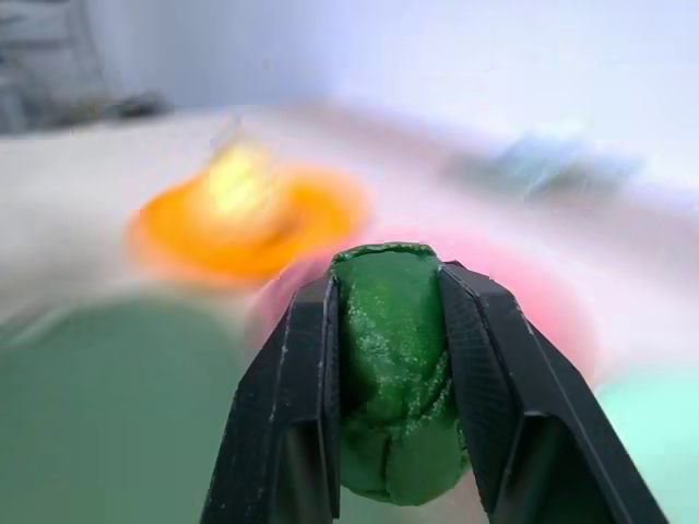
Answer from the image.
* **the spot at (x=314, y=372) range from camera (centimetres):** 6.3
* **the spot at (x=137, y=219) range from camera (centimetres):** 40.1
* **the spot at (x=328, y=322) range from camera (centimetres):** 7.3
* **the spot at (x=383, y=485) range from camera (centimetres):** 8.3
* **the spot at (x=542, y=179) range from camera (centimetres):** 50.3
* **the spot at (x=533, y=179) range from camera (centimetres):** 49.7
